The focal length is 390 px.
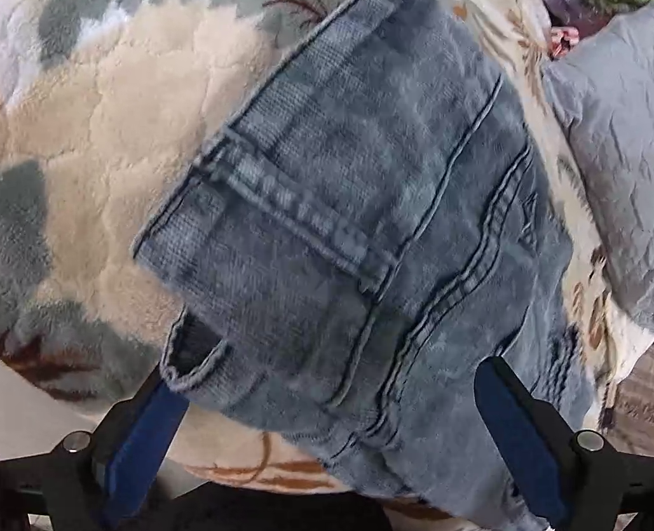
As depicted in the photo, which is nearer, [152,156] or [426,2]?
[152,156]

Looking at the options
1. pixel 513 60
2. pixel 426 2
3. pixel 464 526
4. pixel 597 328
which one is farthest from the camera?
pixel 597 328

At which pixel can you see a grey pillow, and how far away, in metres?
(630, 161), 0.474 metres

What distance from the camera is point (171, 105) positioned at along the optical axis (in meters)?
0.101

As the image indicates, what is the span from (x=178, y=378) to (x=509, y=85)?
0.573 feet

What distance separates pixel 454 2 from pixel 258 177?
28.0 cm

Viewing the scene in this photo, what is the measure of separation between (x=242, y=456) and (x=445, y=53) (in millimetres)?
172

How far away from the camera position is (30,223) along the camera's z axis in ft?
0.266

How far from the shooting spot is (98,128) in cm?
8.8

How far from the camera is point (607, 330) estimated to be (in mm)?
653

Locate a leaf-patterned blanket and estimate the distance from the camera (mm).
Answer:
(14, 85), 70 mm

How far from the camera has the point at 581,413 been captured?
1.206 ft

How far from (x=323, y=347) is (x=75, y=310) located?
71 mm

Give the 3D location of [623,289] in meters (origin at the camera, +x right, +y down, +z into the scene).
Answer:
(0.617, 0.055, 0.639)

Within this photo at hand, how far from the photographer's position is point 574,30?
0.511 metres

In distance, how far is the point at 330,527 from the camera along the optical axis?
0.201 m

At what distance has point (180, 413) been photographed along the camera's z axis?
0.101m

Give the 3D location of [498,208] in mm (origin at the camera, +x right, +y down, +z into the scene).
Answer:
(71, -23, 149)

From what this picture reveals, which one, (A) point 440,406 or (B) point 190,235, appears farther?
(A) point 440,406
